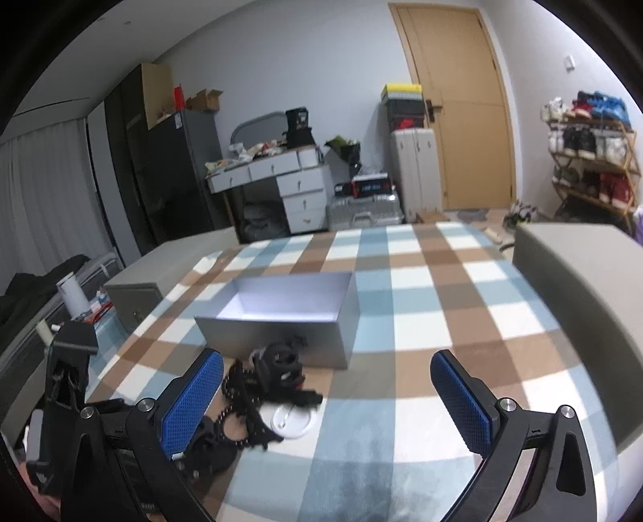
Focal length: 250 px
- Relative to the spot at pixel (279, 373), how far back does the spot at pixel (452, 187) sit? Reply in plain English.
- Seen from the camera, the spot at pixel (452, 187) lies further off than the spot at pixel (279, 373) by about 172.6 centimeters.
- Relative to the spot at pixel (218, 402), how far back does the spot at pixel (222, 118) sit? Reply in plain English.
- Seen from the camera, the spot at pixel (222, 118) lies further off than the spot at pixel (218, 402) by about 167.1 centimeters.
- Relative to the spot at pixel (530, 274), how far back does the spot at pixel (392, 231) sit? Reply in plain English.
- Seen from the camera, the spot at pixel (392, 231) lies further off than the spot at pixel (530, 274) by about 26.0 centimeters.
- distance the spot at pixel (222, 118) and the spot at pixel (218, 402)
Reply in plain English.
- The 3D distance between the spot at pixel (222, 118) and the spot at pixel (218, 402) comes to 256.4 centimeters.
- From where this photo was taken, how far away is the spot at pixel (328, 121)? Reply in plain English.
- The depth of the spot at pixel (328, 121) is 182.4 centimeters.
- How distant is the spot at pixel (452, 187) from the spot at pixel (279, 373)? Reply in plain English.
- The spot at pixel (279, 373) and the spot at pixel (452, 187) are 227.6 centimeters apart.
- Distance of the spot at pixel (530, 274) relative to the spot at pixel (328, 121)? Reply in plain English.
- The direct distance between the spot at pixel (328, 121) and the spot at pixel (530, 274) works out to 204.4 centimeters.
